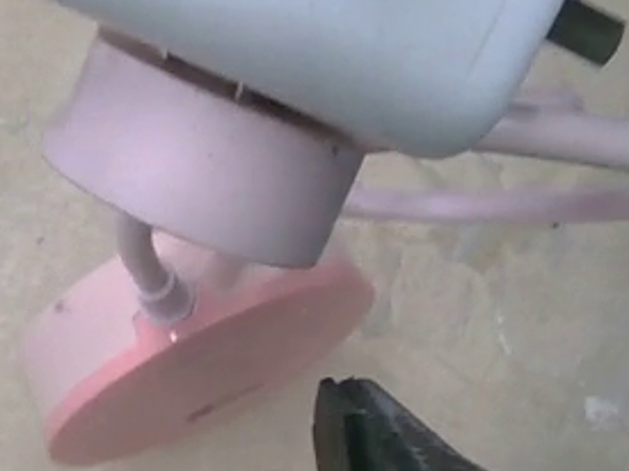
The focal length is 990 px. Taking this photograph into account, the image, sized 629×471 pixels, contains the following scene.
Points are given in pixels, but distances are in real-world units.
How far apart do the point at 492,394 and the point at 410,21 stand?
0.879ft

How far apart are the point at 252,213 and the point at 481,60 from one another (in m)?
0.028

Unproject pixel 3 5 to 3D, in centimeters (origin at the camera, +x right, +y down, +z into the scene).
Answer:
(-12.7, -9.3, 38.7)

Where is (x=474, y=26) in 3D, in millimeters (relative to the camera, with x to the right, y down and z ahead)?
(14, -19, 89)

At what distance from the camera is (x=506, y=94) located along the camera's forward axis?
0.093 meters

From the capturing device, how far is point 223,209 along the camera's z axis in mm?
101

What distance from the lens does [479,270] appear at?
1.165 ft

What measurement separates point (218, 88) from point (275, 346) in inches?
7.16

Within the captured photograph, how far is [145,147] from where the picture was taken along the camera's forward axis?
9.9 centimetres

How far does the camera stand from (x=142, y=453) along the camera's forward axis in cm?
32.9

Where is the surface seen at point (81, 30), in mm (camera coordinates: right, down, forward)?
(-94, -81, 384)

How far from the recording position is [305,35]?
0.283ft

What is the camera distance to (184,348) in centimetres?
23.4

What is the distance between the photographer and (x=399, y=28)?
0.287 feet

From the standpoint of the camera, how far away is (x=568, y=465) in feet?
1.091

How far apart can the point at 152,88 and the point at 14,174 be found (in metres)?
0.280
